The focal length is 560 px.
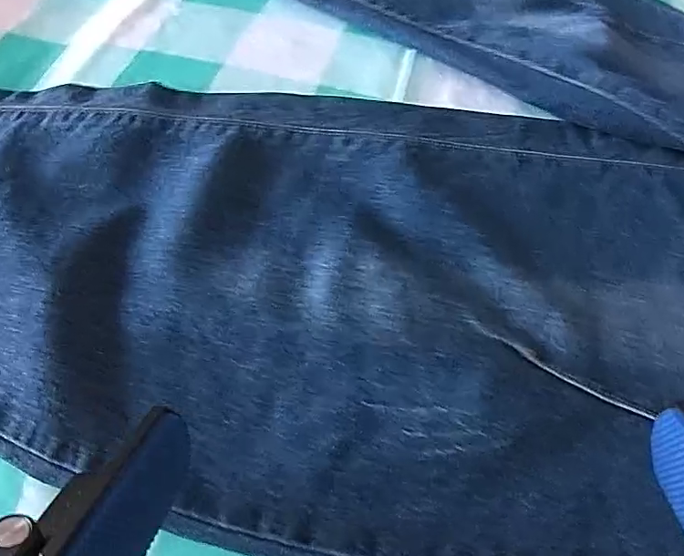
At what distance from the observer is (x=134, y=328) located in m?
0.210

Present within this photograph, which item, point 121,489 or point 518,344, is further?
point 518,344

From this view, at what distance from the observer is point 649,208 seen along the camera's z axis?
269mm

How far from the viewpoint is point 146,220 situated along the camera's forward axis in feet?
0.766

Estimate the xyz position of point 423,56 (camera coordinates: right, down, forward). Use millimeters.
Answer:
(47, -135, 324)

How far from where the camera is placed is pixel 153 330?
211 millimetres

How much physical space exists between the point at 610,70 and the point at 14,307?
0.347 metres

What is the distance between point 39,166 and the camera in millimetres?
243

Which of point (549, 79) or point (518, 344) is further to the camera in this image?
point (549, 79)

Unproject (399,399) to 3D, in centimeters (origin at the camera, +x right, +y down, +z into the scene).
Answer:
(2.1, 4.5, 20.6)

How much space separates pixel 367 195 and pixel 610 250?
12.1 cm

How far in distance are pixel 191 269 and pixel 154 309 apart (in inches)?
0.88

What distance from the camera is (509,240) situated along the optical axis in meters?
0.248

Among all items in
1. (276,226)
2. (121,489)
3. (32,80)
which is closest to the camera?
(121,489)

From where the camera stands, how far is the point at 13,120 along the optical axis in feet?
0.846

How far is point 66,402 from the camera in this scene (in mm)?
193

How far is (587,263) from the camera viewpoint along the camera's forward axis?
0.245 m

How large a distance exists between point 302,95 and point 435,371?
6.39 inches

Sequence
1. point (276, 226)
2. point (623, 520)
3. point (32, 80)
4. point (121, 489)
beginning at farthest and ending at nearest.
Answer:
1. point (32, 80)
2. point (276, 226)
3. point (623, 520)
4. point (121, 489)

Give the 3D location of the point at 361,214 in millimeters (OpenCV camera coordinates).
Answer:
(8, -28, 246)

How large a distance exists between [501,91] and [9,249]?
11.04 inches

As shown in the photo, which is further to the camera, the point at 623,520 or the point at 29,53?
the point at 29,53

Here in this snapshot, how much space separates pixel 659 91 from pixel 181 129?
0.289 metres
